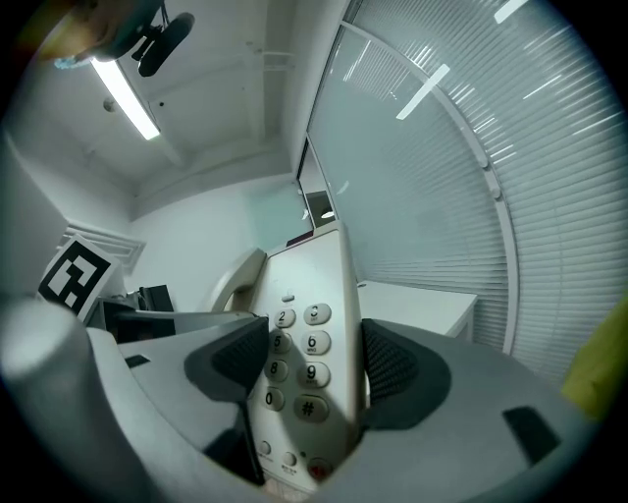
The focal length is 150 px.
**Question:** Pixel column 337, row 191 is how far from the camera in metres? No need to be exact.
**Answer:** 1.2

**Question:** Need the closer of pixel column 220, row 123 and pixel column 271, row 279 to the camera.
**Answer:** pixel column 271, row 279

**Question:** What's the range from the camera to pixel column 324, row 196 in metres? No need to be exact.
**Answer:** 2.8

